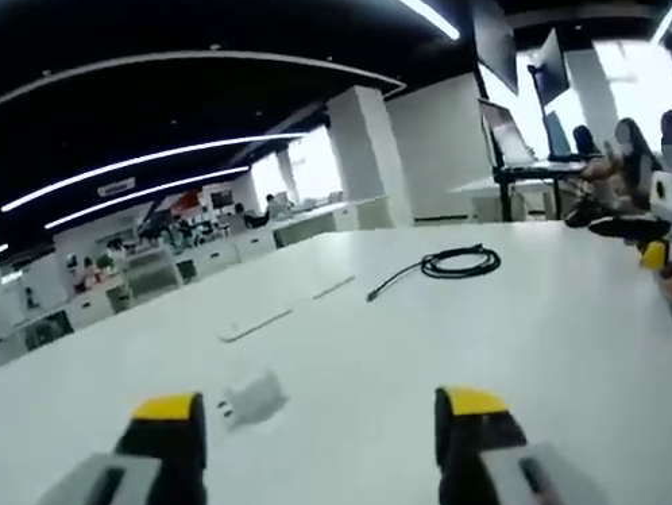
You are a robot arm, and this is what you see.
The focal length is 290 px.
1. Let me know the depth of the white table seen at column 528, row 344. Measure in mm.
230 mm
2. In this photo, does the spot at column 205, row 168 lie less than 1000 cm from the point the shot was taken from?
Yes
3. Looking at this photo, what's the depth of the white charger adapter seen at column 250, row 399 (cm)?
22.7 cm
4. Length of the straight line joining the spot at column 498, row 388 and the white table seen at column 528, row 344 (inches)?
2.8 in
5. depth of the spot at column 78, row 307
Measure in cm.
144.3 cm
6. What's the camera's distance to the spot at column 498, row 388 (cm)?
19.3 cm
